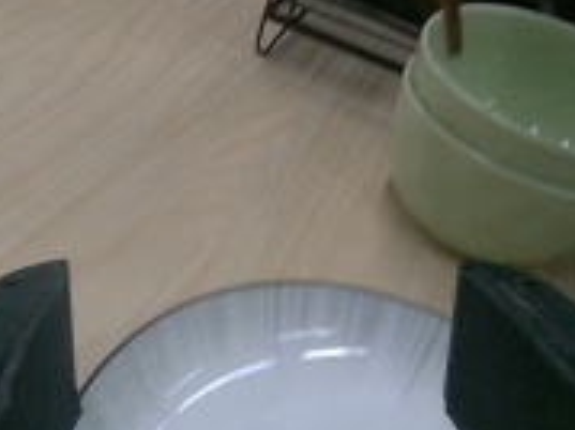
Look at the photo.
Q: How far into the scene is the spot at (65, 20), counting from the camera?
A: The spot at (65, 20) sits about 41.5 centimeters away.
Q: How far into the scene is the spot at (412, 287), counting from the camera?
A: The spot at (412, 287) sits about 32.3 centimeters away.
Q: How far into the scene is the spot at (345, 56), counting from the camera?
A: The spot at (345, 56) sits about 48.2 centimeters away.
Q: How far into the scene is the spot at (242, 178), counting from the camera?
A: The spot at (242, 178) sits about 34.7 centimeters away.
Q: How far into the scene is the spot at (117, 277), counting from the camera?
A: The spot at (117, 277) sits about 27.5 centimeters away.
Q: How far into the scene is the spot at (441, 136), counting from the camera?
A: The spot at (441, 136) sits about 30.2 centimeters away.
